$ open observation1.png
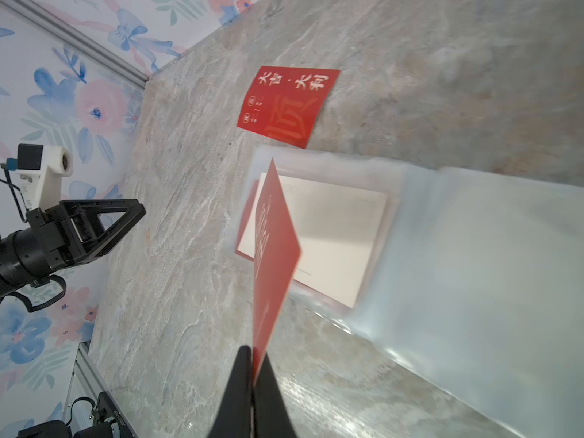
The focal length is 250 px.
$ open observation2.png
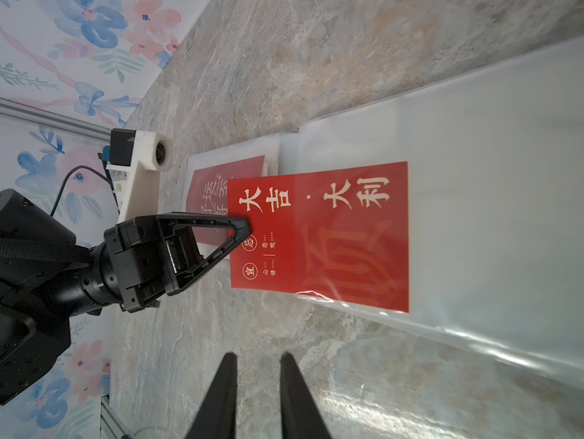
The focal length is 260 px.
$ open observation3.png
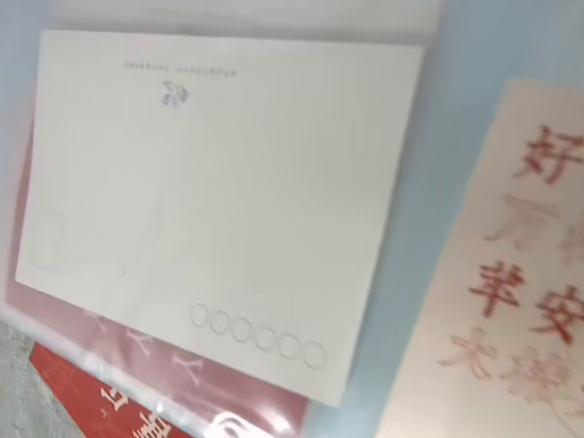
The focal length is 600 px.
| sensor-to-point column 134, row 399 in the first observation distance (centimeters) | 40.7 |
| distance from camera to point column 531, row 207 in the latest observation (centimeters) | 16.2 |
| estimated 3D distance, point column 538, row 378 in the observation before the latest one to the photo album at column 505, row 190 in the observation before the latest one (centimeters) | 9.5 |
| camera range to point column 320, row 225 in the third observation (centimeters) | 18.1 |
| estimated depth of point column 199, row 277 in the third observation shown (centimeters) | 19.7 |
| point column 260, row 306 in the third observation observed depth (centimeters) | 18.8 |
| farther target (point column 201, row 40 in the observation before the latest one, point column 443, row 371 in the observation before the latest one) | point column 201, row 40 in the observation before the latest one |
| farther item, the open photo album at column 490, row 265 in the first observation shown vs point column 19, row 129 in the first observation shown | point column 19, row 129 in the first observation shown |
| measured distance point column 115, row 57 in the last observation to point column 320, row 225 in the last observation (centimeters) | 9.8 |
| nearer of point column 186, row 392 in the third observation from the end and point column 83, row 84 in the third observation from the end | point column 186, row 392 in the third observation from the end |
